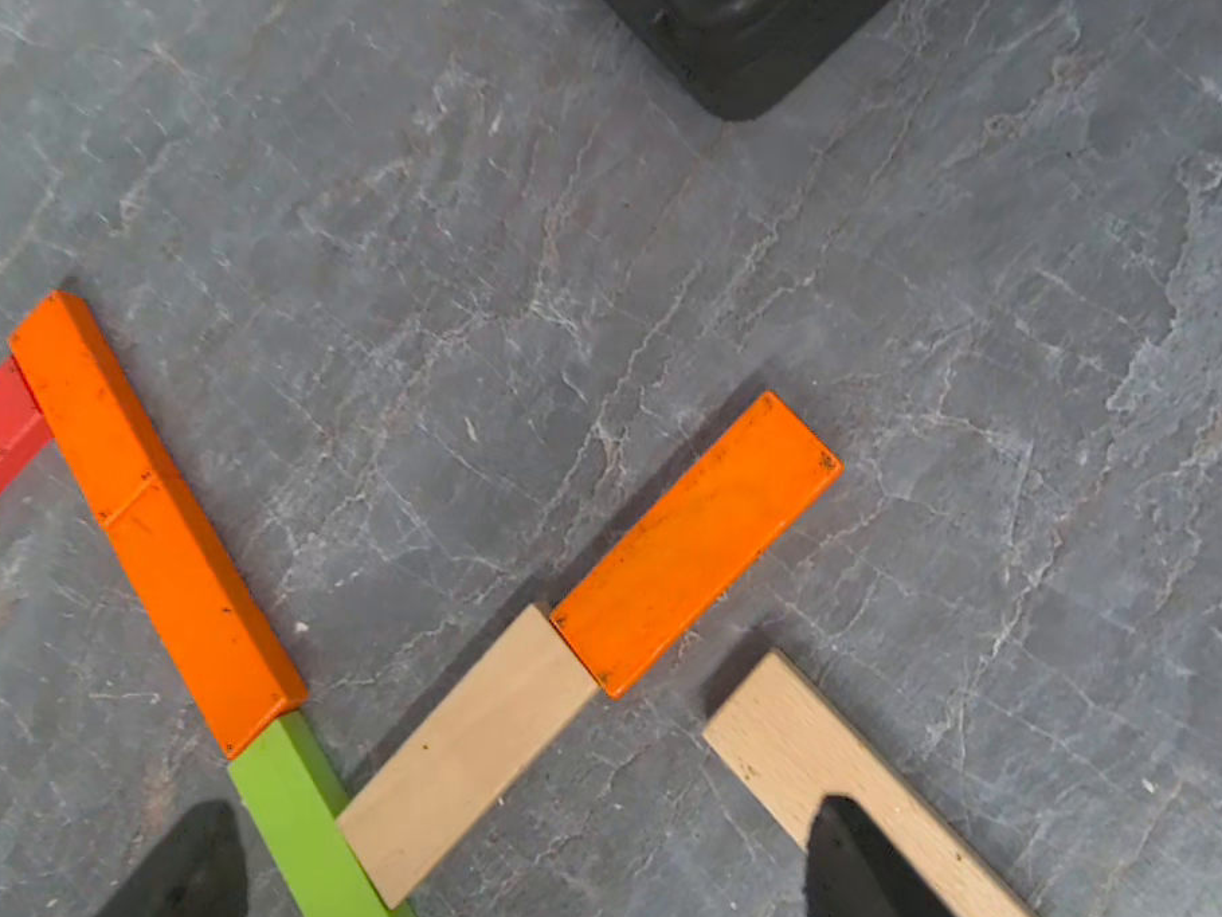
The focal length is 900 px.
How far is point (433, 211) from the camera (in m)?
0.320
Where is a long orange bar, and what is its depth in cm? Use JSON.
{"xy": [152, 528], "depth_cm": 31.8}
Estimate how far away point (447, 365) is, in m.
0.307
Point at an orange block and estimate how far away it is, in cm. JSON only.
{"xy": [698, 540], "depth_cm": 25.6}
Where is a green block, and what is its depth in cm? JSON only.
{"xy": [321, 847], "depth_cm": 28.0}
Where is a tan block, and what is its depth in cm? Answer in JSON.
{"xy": [467, 756], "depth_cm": 26.7}
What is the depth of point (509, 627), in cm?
26.9
